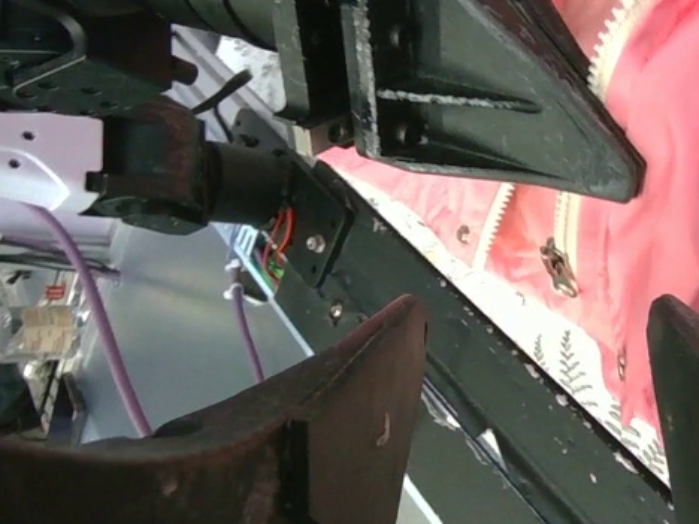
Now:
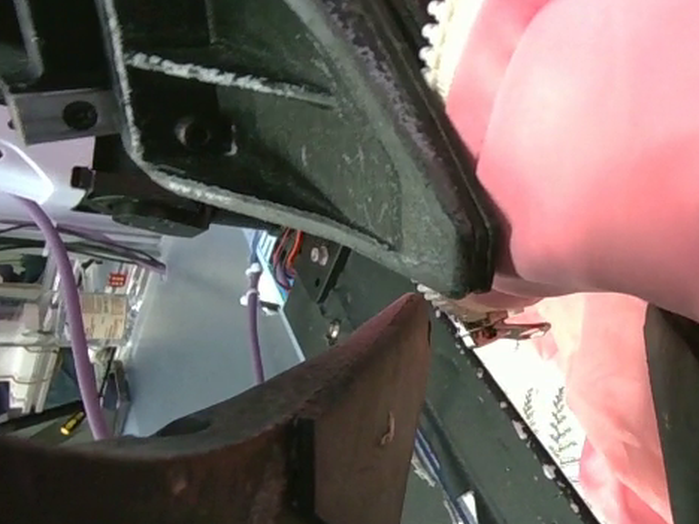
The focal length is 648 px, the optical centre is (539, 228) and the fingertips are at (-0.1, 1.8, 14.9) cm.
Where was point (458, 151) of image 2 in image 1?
[620, 131]
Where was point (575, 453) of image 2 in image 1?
[585, 380]
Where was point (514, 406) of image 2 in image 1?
[525, 352]
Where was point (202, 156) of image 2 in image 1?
[411, 147]
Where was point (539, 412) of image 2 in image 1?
[549, 353]
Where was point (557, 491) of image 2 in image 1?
[571, 415]
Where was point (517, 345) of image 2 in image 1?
[524, 301]
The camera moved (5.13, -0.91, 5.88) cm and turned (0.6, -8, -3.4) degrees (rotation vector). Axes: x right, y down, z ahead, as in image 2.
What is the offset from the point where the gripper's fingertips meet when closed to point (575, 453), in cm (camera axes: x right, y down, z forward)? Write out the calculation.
Match in image 1: (585, 380)
Lens distortion: small
With the camera's turn undone = (585, 380) rotated by (-0.6, 8, 3.4) degrees = (668, 395)
Shift in x = 668 - 575 = 93 px
Pixels from centre = 668 - 539 = 129 px
Depth = (focal length * move right - pixels from centre * move ahead) / shift = (648 * 5.13 - 129 * 5.88) / 93 = (3324.24 - 758.52) / 93 = 2565.72 / 93 = 27.6 cm
Right of the camera = (x - centre x) * depth / focal length = (575 - 539) * 27.6 / 648 = 1.5 cm
Down from the camera = (y - centre y) * depth / focal length = (453 - 228) * 27.6 / 648 = 9.6 cm
Offset = (right, down, depth) - fingertips = (1.5, 9.6, 27.6) - (-0.1, 1.8, 14.9) = (1.6, 7.8, 12.7) cm
Between the fingers? no
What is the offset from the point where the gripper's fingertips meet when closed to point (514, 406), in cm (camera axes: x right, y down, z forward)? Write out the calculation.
Match in image 1: (525, 352)
Lens distortion: small
With the camera's turn undone = (525, 352) rotated by (-0.6, 8, 3.4) degrees = (608, 361)
Shift in x = 608 - 514 = 94 px
Pixels from centre = 608 - 539 = 69 px
Depth = (focal length * move right - pixels from centre * move ahead) / shift = (648 * 5.13 - 69 * 5.88) / 94 = (3324.24 - 405.72) / 94 = 2918.52 / 94 = 31.0 cm
Right of the camera = (x - centre x) * depth / focal length = (514 - 539) * 31.0 / 648 = -1.2 cm
Down from the camera = (y - centre y) * depth / focal length = (406 - 228) * 31.0 / 648 = 8.5 cm
Offset = (right, down, depth) - fingertips = (-1.2, 8.5, 31.0) - (-0.1, 1.8, 14.9) = (-1.1, 6.7, 16.1) cm
Between the fingers? no
